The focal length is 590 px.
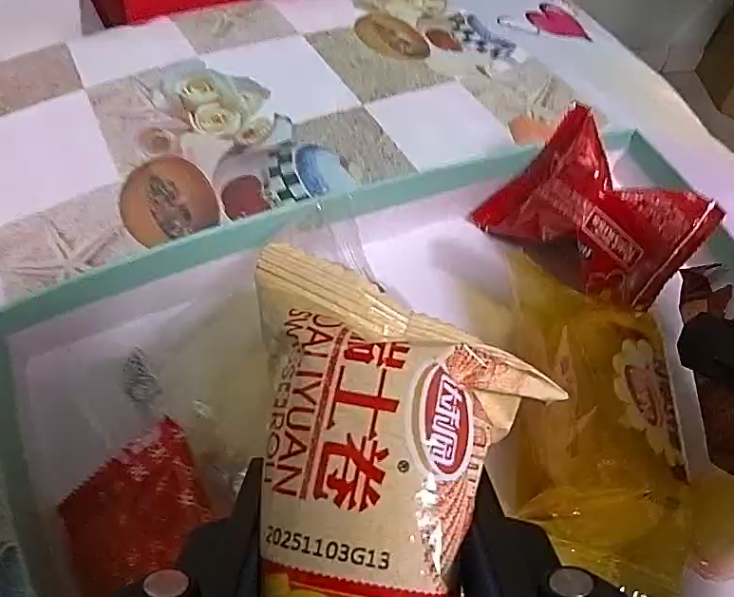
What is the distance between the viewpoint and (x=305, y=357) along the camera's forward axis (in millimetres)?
96

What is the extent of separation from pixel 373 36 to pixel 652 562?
11.65 inches

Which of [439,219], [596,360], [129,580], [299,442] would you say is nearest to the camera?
[299,442]

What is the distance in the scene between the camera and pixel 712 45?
1.365 metres

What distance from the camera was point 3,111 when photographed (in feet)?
0.763

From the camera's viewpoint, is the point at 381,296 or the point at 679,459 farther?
the point at 679,459

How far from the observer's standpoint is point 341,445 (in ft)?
0.286

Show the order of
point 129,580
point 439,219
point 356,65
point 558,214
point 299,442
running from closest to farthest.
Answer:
point 299,442 < point 129,580 < point 558,214 < point 439,219 < point 356,65

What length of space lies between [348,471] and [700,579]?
0.166 metres

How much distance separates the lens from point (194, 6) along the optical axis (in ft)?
1.179

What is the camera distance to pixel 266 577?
0.082m

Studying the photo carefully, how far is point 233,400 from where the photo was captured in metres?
0.143

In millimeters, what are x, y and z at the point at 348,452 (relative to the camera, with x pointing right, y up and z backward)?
(-3, -23, -87)

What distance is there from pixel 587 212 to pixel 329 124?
0.130 metres

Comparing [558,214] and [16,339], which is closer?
[16,339]

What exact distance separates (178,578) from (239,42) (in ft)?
0.929

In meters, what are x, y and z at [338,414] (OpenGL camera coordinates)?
(-0.004, -0.018, -0.089)

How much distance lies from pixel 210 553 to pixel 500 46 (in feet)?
1.091

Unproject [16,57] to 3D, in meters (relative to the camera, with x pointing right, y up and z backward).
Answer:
(-0.191, 0.135, -0.260)

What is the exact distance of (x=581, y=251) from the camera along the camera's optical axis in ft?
0.666

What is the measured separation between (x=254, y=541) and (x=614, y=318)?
0.130 meters

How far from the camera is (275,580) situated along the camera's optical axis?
81mm
